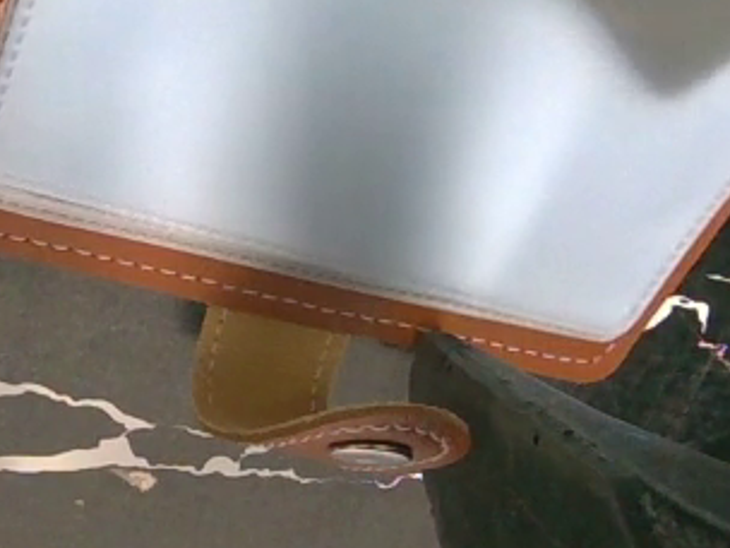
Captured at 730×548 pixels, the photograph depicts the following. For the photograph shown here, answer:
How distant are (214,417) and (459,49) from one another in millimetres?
59

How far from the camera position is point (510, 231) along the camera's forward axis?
0.139 metres

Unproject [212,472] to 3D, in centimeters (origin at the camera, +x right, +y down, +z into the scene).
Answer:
(-2.4, 3.2, 16.6)

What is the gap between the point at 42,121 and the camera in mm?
115

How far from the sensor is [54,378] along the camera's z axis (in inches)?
5.84

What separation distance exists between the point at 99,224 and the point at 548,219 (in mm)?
56

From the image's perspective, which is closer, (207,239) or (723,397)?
(207,239)

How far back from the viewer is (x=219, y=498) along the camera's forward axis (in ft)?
0.557

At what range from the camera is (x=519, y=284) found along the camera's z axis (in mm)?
145

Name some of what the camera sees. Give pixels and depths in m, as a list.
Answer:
- card holder [318, 80]: 0.121 m

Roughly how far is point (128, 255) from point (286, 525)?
67 mm

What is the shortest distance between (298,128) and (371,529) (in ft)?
0.275

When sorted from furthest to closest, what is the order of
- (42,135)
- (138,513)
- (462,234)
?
(138,513), (462,234), (42,135)

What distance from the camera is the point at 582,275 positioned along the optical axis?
0.480 feet

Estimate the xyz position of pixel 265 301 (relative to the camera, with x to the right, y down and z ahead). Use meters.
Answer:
(-0.013, 0.004, 0.139)

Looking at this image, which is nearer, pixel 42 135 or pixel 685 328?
pixel 42 135

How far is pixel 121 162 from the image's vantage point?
12.1 cm

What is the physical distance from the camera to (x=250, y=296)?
0.450 ft
